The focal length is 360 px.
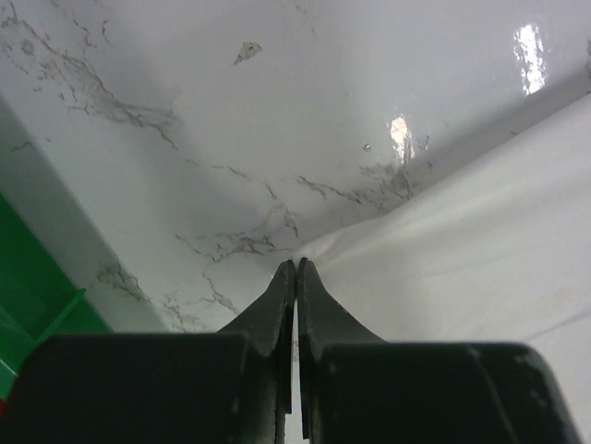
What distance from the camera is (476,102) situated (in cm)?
15.6

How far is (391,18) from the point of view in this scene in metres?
0.140

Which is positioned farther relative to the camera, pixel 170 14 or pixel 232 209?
pixel 232 209

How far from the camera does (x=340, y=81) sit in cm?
14.6

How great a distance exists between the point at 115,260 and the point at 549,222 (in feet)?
0.685

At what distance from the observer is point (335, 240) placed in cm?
17.0

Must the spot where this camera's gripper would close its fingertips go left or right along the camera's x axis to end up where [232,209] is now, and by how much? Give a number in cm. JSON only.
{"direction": "left", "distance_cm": 2.8}

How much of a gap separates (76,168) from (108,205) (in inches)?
0.74

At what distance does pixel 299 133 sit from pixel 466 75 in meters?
0.075

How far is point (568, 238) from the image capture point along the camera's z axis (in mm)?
184

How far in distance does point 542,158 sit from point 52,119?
210 mm

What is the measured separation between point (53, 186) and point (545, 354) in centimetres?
27.1

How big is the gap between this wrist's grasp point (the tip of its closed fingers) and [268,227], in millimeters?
26

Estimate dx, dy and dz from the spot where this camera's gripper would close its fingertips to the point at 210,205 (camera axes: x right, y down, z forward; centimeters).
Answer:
(-3.8, -2.6, 0.7)

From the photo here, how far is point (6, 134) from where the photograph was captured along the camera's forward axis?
0.449 ft

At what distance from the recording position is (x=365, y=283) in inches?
7.15

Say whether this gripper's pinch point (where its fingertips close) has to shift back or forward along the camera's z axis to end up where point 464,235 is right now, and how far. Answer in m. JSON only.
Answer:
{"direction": "forward", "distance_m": 0.028}

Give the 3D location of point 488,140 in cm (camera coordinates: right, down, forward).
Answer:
(8.5, -3.8, 16.2)

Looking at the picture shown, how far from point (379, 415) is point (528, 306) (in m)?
0.208

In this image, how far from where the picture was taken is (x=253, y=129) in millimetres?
148

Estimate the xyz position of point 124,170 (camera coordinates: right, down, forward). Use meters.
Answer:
(-0.072, -0.022, 0.147)

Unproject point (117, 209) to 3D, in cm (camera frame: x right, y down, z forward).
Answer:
(-7.7, -0.6, 15.2)

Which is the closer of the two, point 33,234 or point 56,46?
point 56,46

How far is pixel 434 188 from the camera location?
167 mm
